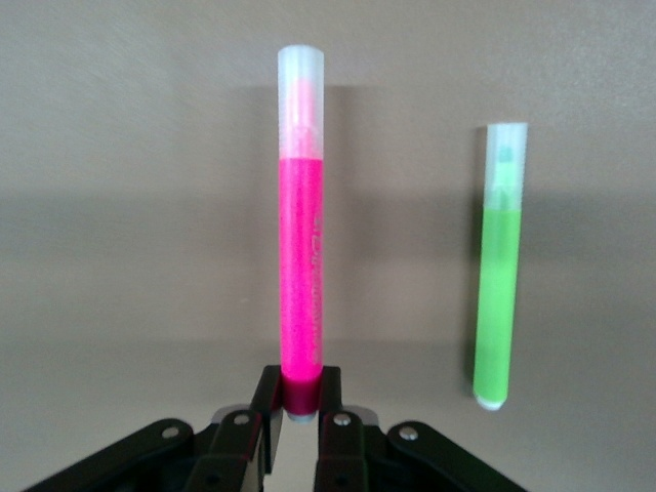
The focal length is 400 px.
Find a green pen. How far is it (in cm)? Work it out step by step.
Position in the image: (499, 267)
Edge pixels: (491, 409), (507, 123)
Apparent size = √((507 − 491)² + (409 − 123)²) = 286 px
Real size ≈ 13.1 cm
Depth = focal length × real size / apparent size = 400 × 13.1 / 286 = 18.3 cm
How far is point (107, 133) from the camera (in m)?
0.170
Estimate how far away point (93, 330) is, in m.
0.196
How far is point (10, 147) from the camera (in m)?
0.173
